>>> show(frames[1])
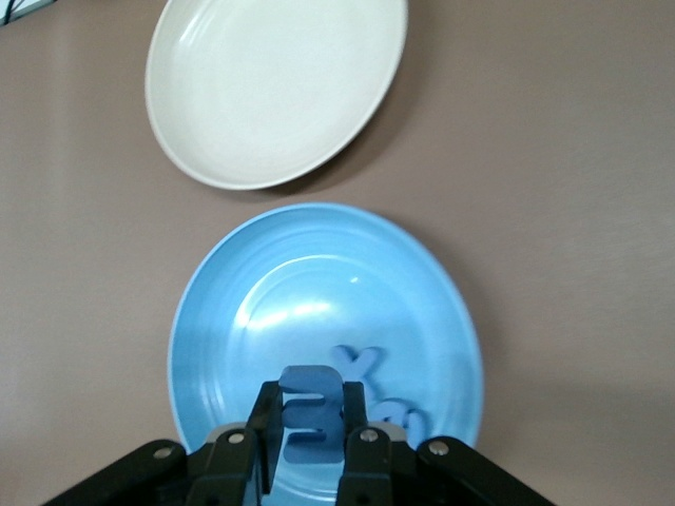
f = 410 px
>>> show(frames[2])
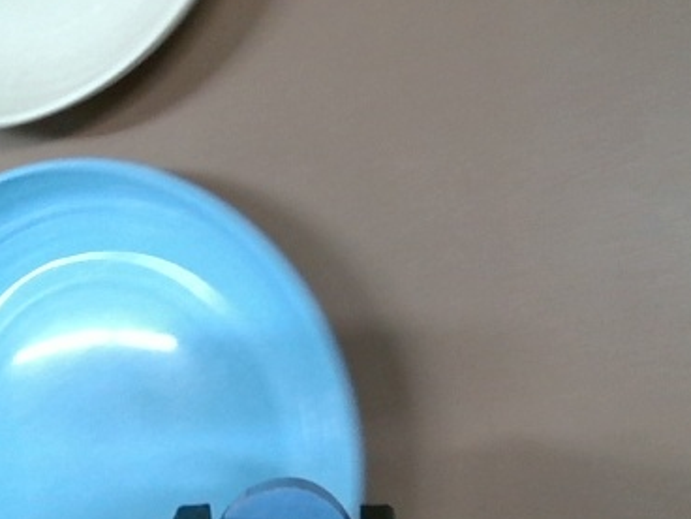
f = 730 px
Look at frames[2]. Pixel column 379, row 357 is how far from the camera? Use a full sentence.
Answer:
The distance between the lens and pixel column 379, row 357 is 246 millimetres.
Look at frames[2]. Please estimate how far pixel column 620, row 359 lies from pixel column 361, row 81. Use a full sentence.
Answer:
A straight line from pixel column 620, row 359 to pixel column 361, row 81 would be 125 millimetres long.
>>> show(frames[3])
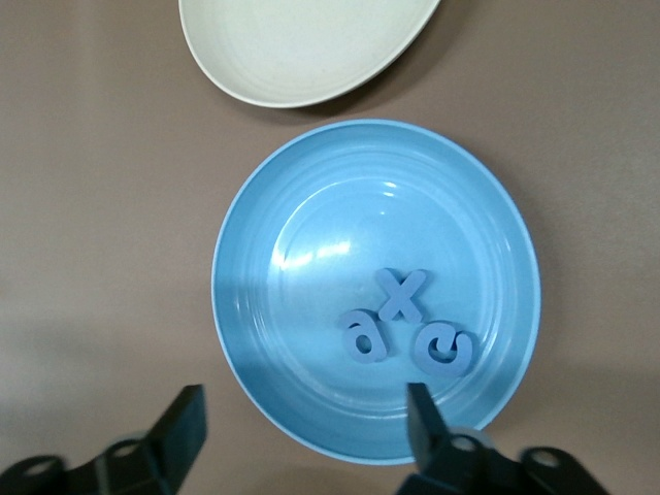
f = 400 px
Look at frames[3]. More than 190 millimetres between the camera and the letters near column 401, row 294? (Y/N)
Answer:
Y
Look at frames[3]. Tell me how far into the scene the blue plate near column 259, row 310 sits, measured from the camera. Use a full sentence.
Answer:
The photo places the blue plate near column 259, row 310 at a depth of 280 millimetres.
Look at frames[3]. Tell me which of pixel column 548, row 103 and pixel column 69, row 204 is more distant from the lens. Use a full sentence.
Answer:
For pixel column 548, row 103 versus pixel column 69, row 204, the deeper object is pixel column 69, row 204.
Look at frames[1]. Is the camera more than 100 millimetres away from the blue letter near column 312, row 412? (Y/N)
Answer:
Y
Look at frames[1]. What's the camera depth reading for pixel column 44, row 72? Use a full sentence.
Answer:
The photo places pixel column 44, row 72 at a depth of 405 millimetres.
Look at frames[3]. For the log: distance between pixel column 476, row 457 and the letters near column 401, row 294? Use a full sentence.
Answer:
The actual distance between pixel column 476, row 457 and the letters near column 401, row 294 is close to 138 millimetres.
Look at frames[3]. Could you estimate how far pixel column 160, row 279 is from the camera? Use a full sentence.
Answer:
The z-distance from the camera to pixel column 160, row 279 is 333 millimetres.
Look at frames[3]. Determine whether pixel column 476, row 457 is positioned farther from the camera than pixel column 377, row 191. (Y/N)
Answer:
N
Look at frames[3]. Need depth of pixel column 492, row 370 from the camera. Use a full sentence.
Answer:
Pixel column 492, row 370 appears at a camera distance of 214 millimetres.
